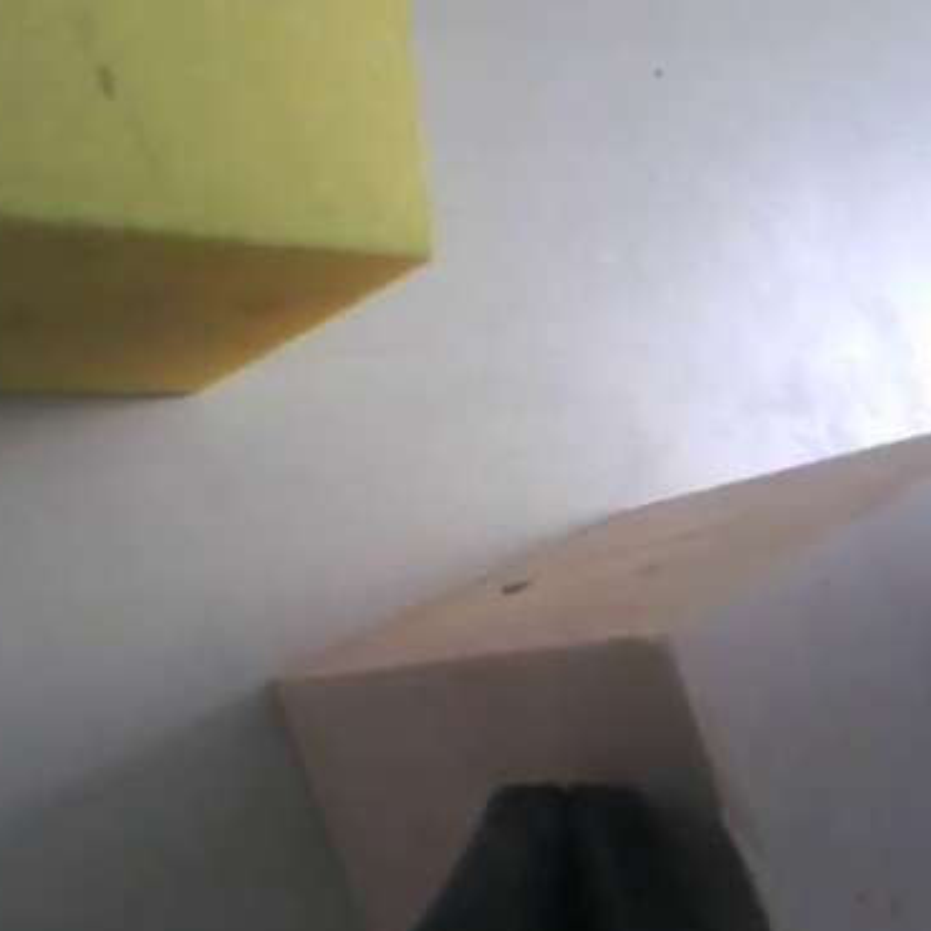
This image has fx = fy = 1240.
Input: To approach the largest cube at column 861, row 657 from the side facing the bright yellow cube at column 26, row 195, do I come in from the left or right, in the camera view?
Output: Left.
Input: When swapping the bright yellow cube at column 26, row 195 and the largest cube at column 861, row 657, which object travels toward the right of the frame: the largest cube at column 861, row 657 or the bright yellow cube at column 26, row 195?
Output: The bright yellow cube.
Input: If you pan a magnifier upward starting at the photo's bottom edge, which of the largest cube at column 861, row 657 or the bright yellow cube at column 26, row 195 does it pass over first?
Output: The largest cube.
